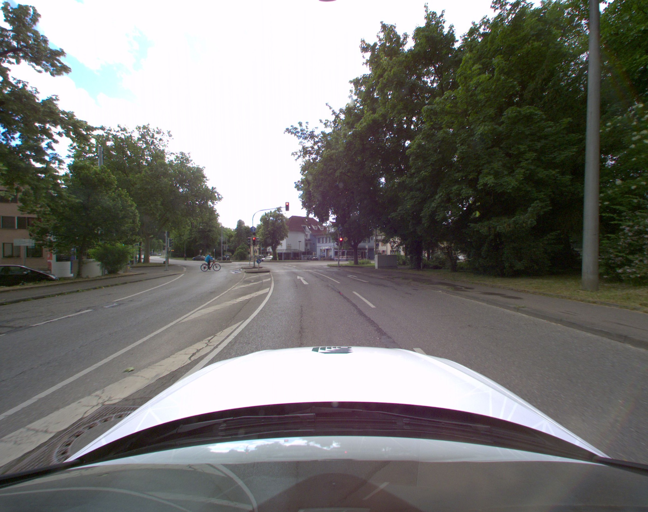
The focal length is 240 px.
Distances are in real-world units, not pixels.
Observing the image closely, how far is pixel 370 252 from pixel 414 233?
51.6 m

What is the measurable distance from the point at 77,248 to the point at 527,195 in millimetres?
23557

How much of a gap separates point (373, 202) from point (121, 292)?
50.4 ft

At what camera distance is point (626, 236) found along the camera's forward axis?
7.53 m

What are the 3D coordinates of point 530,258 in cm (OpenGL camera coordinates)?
(848, -17, -1020)

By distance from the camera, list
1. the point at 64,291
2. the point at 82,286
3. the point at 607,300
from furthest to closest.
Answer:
the point at 82,286 → the point at 64,291 → the point at 607,300

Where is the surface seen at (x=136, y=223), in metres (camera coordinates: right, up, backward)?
(-12.73, 2.05, -16.09)

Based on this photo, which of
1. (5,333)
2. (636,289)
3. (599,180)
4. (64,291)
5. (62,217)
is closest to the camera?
(5,333)

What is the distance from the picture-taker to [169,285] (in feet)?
42.4

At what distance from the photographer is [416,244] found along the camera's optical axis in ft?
63.9

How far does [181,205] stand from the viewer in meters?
32.7

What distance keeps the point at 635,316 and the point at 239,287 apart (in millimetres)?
12394

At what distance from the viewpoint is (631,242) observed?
7.39 metres

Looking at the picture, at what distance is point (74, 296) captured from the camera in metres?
9.36

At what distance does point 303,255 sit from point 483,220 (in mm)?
61316

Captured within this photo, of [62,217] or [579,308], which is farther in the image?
[62,217]

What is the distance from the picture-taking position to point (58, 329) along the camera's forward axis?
547cm

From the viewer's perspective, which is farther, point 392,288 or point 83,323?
point 392,288

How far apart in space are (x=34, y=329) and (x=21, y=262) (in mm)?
35533

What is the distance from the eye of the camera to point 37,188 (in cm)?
1135

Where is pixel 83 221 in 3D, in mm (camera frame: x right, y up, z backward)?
(-14545, 1915, -14370)

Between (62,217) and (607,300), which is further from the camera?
(62,217)

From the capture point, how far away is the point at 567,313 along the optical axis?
528 centimetres
